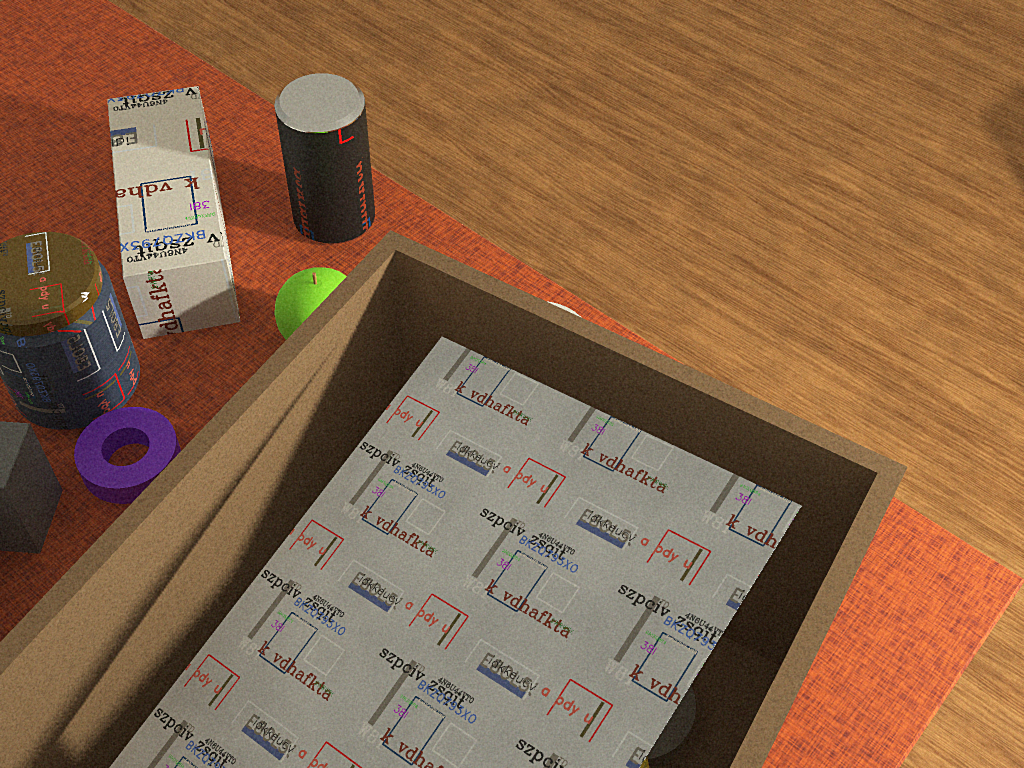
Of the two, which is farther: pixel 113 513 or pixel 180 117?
pixel 180 117

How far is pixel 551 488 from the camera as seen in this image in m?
0.575

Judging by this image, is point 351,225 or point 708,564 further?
point 351,225

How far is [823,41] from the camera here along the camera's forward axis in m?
2.399

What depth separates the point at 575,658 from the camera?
0.527 metres

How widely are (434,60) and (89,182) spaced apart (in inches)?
55.55

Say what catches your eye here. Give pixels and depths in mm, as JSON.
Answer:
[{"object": "can", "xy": [326, 157], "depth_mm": 901}, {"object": "jar", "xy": [62, 332], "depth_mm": 787}]

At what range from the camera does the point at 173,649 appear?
2.102 feet

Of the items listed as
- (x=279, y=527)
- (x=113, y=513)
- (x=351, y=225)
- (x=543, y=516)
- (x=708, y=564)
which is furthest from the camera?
(x=351, y=225)

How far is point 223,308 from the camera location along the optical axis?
90.8 centimetres

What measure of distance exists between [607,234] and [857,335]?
44.1 centimetres

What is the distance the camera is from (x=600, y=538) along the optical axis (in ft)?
1.818

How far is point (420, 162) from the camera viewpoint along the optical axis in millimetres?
2159

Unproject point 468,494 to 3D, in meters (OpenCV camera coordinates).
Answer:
(-0.021, 0.053, 0.586)

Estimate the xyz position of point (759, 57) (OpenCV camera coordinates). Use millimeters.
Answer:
(477, -629, 2363)

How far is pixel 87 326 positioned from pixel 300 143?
0.684 feet

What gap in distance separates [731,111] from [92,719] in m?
1.894

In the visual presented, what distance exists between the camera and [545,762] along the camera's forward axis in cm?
50.7
